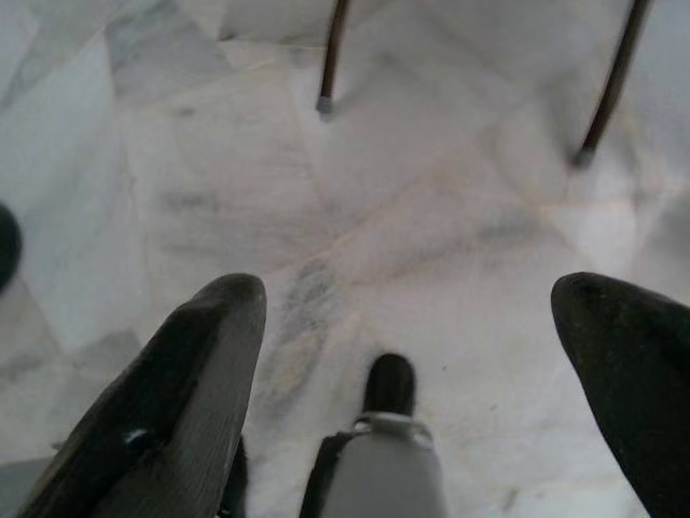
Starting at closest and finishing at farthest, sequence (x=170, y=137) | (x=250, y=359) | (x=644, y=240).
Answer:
1. (x=250, y=359)
2. (x=644, y=240)
3. (x=170, y=137)

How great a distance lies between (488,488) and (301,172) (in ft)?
1.807

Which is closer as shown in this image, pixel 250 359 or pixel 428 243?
pixel 250 359

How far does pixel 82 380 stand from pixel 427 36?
83.5 cm

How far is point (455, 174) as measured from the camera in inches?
27.07

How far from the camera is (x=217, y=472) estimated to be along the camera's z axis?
0.073m

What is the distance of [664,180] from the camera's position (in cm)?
64.3

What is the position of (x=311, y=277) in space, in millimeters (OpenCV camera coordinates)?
(-49, 42, 693)

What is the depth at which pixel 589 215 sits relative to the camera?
0.643 meters

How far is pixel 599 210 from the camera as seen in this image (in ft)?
2.108

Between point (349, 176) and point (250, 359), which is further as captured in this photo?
point (349, 176)

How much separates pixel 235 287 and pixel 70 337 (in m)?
0.809

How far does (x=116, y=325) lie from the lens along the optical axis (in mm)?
736

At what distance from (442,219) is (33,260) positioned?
0.736 meters

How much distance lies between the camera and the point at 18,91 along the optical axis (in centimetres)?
88.9

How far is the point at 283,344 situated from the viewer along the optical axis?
0.678 m

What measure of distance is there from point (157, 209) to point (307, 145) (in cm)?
28.7

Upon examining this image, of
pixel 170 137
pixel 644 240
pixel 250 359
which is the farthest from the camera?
pixel 170 137

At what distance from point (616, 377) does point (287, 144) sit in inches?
28.15

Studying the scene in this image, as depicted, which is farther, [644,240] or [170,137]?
[170,137]

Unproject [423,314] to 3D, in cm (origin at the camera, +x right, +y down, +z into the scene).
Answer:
(12.2, 9.5, 65.6)

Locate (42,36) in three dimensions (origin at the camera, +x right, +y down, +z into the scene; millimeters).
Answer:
(-605, -434, 896)

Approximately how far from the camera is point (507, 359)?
62.6cm
